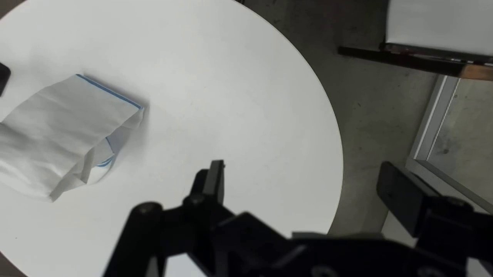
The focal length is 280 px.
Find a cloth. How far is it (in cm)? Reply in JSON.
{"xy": [65, 122], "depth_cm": 44.9}
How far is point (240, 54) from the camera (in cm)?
56.0
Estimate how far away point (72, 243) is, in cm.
71.0
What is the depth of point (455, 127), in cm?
129.8
